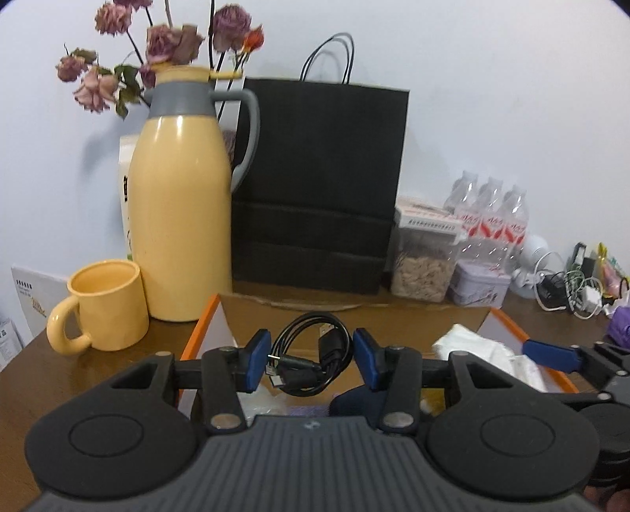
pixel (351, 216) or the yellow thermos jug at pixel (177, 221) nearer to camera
The closer one is the yellow thermos jug at pixel (177, 221).
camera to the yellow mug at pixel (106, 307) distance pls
About 25.4 cm from the camera.
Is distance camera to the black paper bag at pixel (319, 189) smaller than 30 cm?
no
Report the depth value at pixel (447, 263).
That's 44.4 cm.
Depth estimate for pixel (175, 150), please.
Pixel (175, 150) sits about 28.3 cm away.
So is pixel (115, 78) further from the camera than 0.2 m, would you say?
yes
